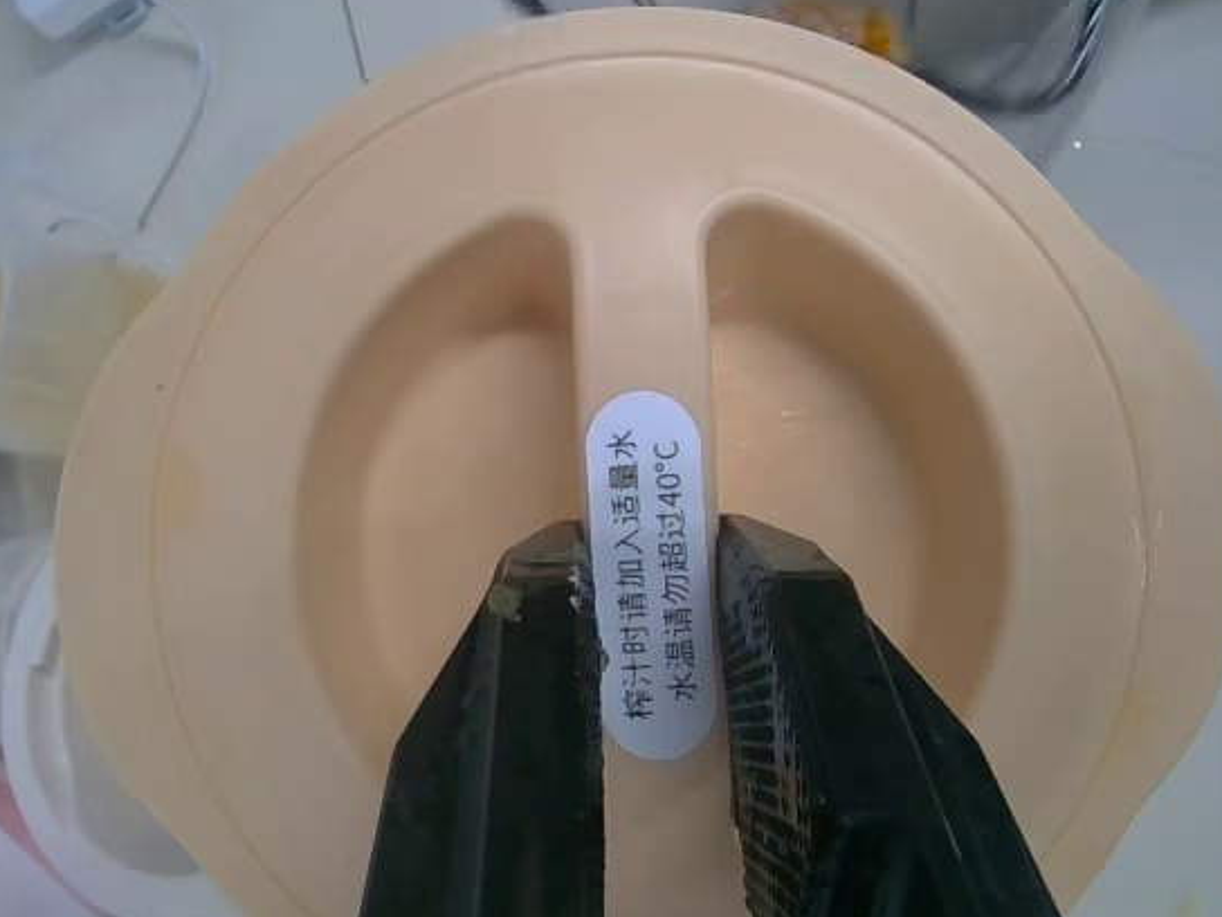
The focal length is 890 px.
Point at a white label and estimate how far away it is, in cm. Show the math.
Pixel: (650, 578)
Edge pixels: (639, 391), (663, 761)
Size in the image = sqrt((663 - 639)^2 + (761 - 391)^2) = 371 px
Physical size ≈ 4.2 cm
Depth = focal length * physical size / size in the image = 890 * 4.2 / 371 = 10.1 cm
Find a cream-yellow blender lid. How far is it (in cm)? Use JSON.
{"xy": [609, 477], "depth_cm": 10.1}
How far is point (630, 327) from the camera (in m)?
0.11
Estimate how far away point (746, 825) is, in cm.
8.3
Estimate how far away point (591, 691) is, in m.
0.07
